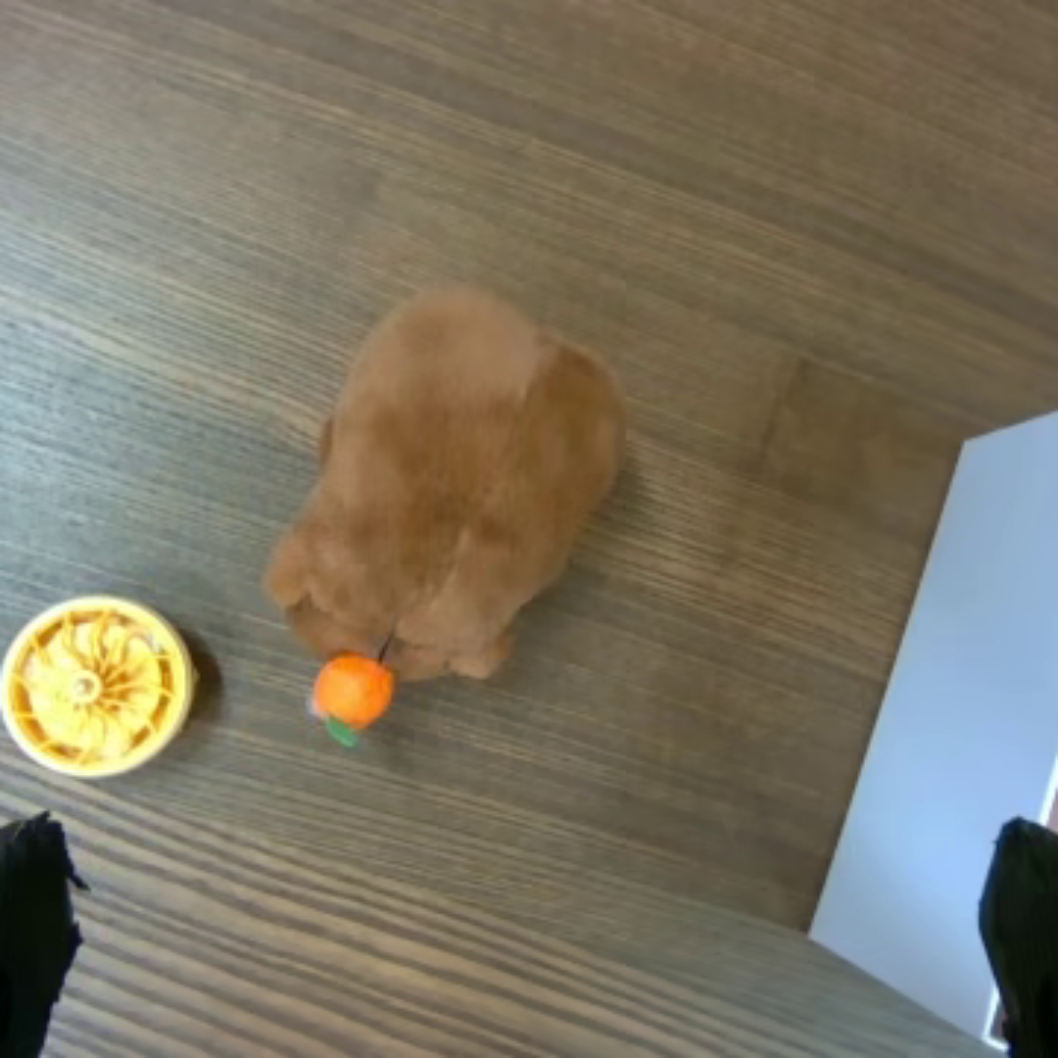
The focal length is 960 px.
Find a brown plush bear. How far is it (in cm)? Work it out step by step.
Position in the image: (477, 424)
Opposite edges: (349, 651), (537, 328)
Size in the image = sqrt((537 - 349)^2 + (651 - 328)^2) = 374 px
Physical size: about 9.9 cm
Depth = focal length * physical size / size in the image = 960 * 9.9 / 374 = 25.4 cm
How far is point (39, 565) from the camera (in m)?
0.292
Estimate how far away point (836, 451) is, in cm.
34.8
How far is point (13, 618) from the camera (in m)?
0.288
